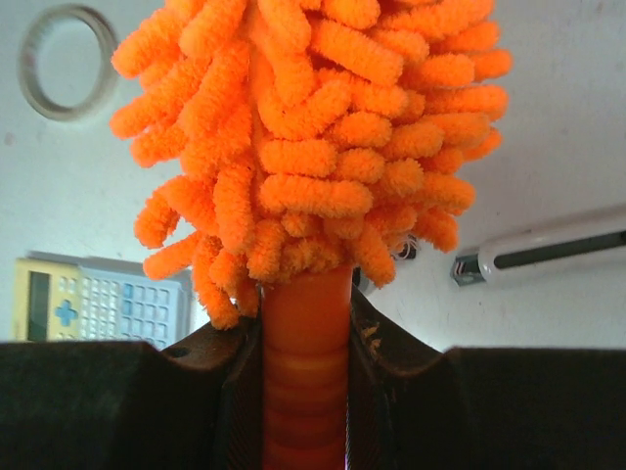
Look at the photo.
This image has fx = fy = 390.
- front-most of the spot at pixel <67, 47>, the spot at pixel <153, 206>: the spot at pixel <153, 206>
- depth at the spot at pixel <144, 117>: 8.6 centimeters
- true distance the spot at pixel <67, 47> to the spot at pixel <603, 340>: 45.2 centimeters
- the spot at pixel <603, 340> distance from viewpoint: 23.4 centimeters
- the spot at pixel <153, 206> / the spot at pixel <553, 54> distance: 25.8 centimeters
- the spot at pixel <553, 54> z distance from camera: 23.6 centimeters
